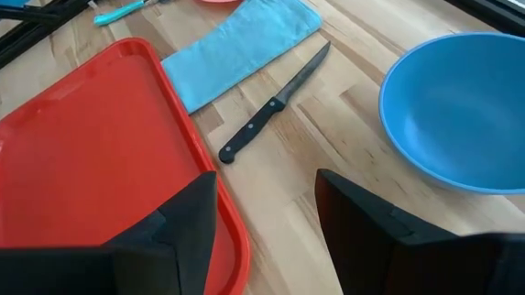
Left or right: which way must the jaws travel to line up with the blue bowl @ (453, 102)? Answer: right
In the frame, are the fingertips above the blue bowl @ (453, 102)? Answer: no
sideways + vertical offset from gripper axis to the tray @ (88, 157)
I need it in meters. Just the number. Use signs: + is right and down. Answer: -0.235, 0.137
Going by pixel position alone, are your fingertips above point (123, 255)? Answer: yes
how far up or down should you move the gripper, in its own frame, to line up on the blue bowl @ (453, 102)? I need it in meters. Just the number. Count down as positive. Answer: 0.023
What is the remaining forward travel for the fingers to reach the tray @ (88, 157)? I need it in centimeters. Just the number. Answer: 30.6
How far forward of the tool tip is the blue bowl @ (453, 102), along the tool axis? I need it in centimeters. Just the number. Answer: 20.0
